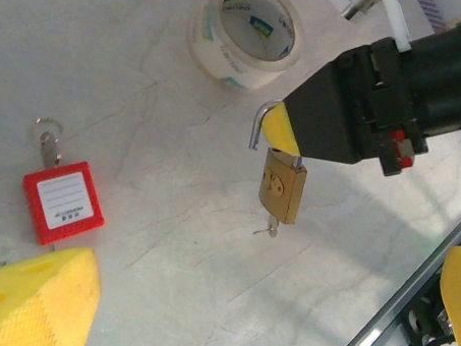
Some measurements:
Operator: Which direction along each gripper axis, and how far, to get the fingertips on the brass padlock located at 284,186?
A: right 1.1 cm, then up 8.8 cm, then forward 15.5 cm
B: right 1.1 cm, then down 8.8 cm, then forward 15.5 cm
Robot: B
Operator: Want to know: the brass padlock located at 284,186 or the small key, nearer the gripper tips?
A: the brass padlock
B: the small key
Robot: A
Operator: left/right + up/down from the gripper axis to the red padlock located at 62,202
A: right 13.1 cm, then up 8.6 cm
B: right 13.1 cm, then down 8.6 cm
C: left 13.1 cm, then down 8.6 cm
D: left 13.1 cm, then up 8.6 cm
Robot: C
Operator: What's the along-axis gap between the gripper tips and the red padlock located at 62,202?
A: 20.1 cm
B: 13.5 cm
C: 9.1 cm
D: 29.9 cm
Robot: B
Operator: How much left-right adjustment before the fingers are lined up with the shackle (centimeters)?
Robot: Left 0.7 cm.
